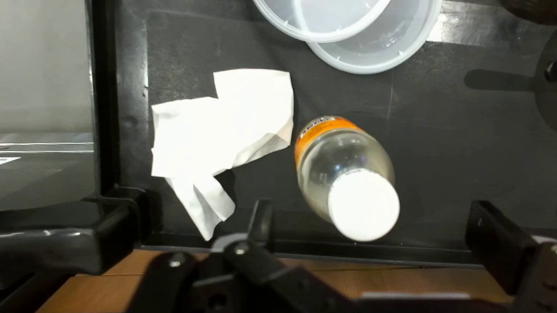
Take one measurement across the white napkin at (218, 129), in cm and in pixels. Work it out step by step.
Real span ≈ 13.1 cm
Endpoints: (169, 185), (271, 70)
Apparent span = sqrt((271 - 169)^2 + (185 - 70)^2) = 154 px
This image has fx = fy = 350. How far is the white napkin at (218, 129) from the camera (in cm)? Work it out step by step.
Distance = focal length * real span / apparent span = 350 * 13.1 / 154 = 29.8 cm
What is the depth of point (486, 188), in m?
0.335
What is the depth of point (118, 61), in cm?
29.1
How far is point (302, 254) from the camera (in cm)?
32.9
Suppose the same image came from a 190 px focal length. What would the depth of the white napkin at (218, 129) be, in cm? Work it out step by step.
Distance = focal length * real span / apparent span = 190 * 13.1 / 154 = 16.2 cm
